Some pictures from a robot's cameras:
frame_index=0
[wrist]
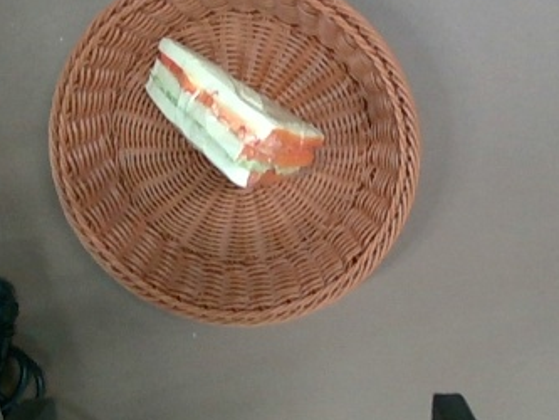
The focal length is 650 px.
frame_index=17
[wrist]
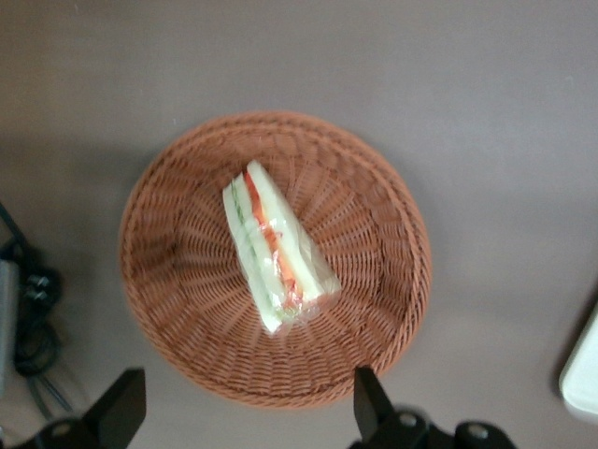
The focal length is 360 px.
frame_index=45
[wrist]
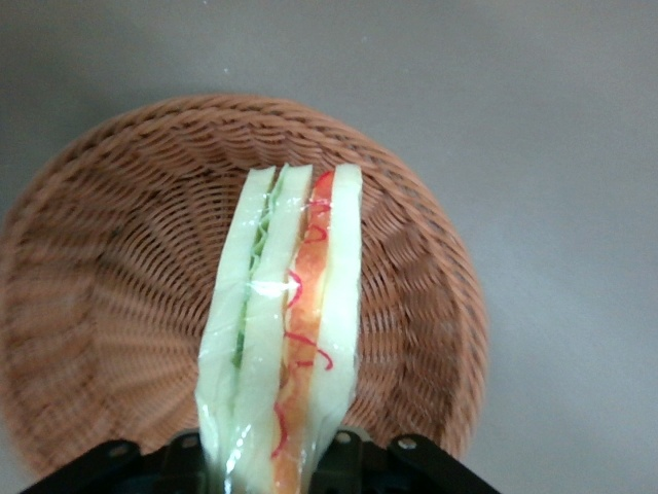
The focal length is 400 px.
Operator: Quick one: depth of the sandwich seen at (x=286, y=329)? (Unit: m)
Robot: Close to 0.119 metres.
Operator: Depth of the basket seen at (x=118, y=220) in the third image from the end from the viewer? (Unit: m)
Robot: The camera is 0.567 metres from the basket seen at (x=118, y=220) in the third image from the end.
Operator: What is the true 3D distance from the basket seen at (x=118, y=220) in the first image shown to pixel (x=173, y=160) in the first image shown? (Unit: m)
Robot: The distance is about 0.068 metres.
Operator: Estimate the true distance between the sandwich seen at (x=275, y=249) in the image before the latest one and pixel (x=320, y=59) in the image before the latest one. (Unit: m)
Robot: approx 0.190 metres
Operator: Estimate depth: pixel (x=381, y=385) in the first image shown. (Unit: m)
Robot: Estimated at 0.633 metres.
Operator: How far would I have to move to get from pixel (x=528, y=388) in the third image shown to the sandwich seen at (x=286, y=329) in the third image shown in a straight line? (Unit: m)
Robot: That's roughly 0.241 metres.
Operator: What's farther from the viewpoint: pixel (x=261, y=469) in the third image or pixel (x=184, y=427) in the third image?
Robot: That's pixel (x=184, y=427) in the third image.
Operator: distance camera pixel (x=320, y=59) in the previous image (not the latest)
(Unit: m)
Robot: That's 0.340 metres.
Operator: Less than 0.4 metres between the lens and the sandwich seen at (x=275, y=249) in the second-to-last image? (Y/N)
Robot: Y.
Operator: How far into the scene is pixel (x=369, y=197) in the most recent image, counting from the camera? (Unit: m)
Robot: Estimated at 0.229 metres.
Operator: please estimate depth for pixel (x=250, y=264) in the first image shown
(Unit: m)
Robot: Approximately 0.585 metres.
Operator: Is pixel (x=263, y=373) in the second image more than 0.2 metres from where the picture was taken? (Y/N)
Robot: Y.
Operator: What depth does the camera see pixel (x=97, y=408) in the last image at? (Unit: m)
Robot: 0.270 metres, roughly.
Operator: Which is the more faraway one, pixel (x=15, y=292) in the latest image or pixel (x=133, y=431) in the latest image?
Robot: Pixel (x=133, y=431) in the latest image is farther.
